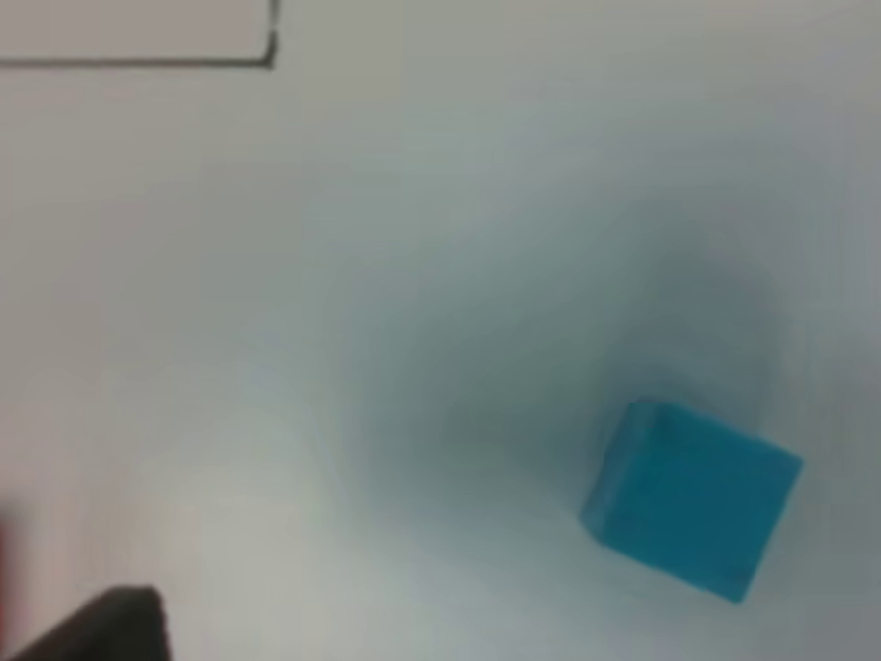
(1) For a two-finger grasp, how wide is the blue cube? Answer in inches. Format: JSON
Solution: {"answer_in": 1.9}
